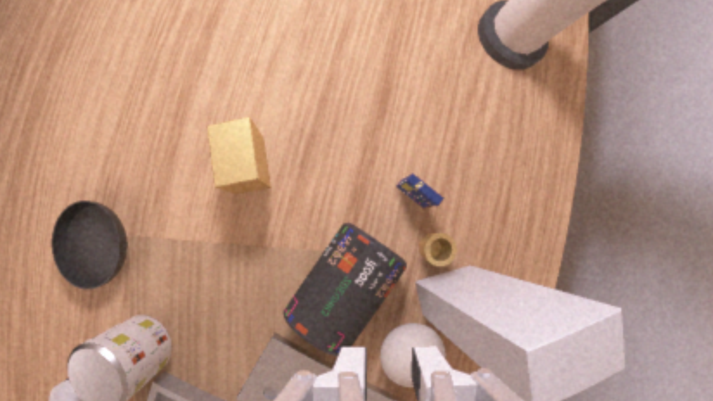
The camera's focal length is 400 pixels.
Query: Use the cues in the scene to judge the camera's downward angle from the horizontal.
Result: 84°.
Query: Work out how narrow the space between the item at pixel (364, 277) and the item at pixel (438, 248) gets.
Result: 1 in.
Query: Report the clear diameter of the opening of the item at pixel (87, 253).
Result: 4 in.
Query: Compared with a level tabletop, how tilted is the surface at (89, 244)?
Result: 0°.
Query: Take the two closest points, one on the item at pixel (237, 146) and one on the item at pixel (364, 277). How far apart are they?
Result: 3 in.
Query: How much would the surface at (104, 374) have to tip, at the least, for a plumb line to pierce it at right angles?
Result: 0°.
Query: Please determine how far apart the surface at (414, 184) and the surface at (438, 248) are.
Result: 4 in.
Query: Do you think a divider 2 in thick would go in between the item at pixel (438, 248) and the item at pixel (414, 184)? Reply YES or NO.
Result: NO.
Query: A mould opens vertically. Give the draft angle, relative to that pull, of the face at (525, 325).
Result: 0°.
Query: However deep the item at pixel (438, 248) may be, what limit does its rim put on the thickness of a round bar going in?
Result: 1 in.
